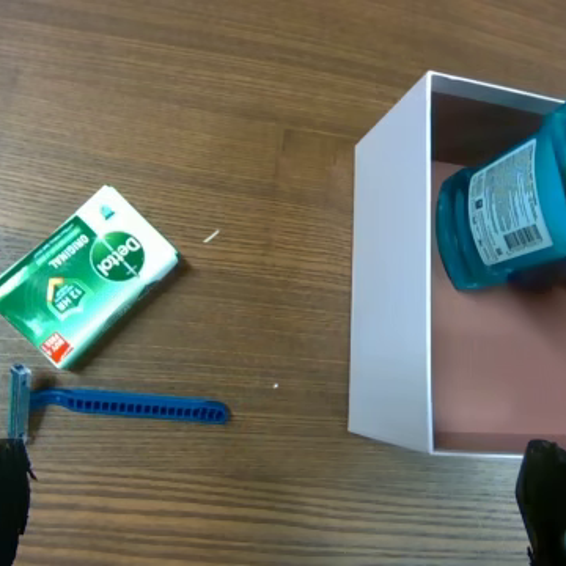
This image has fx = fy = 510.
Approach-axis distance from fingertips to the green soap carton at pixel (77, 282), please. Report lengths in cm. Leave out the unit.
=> 16.5
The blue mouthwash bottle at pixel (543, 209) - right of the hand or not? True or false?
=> True
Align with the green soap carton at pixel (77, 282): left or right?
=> left
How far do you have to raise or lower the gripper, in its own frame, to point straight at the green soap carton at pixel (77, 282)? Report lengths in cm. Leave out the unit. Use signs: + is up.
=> -4.2
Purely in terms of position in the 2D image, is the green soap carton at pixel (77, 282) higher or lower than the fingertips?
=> Higher
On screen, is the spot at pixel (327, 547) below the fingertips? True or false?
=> True
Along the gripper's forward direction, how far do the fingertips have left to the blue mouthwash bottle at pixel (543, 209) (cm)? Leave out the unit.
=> 17.5
